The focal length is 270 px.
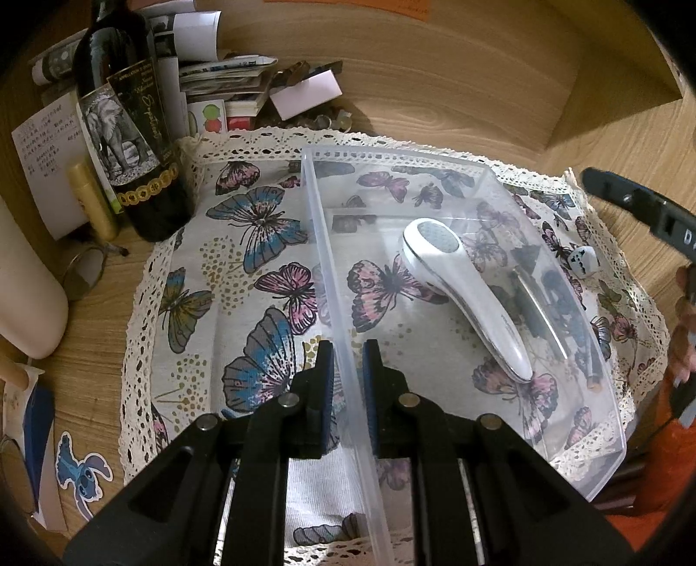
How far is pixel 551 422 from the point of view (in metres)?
0.14

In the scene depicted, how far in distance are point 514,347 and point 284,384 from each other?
0.513 feet

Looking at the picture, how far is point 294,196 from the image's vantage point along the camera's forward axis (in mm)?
237

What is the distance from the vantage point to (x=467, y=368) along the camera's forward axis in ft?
0.56

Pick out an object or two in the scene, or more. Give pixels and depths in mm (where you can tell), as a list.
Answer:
- cream cylinder (26,301)
- dark wine bottle (130,126)
- butterfly-print cloth (243,278): 187 mm
- clear plastic bin (324,244)

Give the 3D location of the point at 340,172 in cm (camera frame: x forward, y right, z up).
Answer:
(18.3, -0.5, 7.9)

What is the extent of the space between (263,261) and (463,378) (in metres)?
0.17

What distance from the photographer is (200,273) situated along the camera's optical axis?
186 mm

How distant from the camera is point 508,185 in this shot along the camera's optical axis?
33.7 cm

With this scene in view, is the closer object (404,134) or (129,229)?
(129,229)

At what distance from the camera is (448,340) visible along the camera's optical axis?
181 millimetres

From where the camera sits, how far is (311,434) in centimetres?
6.6

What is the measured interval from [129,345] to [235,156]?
0.20 m

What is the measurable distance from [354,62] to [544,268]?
1.052 feet

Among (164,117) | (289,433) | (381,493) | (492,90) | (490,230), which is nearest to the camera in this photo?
(289,433)

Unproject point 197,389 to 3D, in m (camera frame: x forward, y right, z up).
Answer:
(0.136, -0.093, -0.067)

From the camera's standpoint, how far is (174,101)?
0.507 ft

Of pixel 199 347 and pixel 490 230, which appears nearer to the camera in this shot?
pixel 199 347
